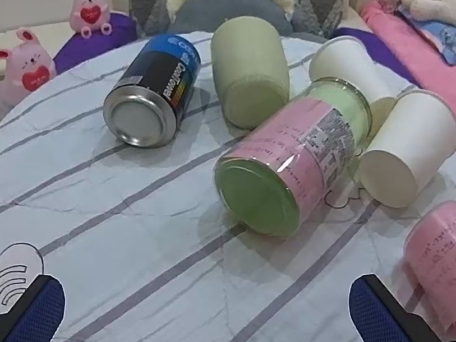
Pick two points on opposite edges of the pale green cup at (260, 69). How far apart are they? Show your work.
Physical size ≈ 7.0 cm
Endpoints: (213, 82), (287, 62)
Size in the image = √((287 − 213)² + (82 − 62)²) = 77 px
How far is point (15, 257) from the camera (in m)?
0.21
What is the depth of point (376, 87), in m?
0.28
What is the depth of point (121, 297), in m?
0.20
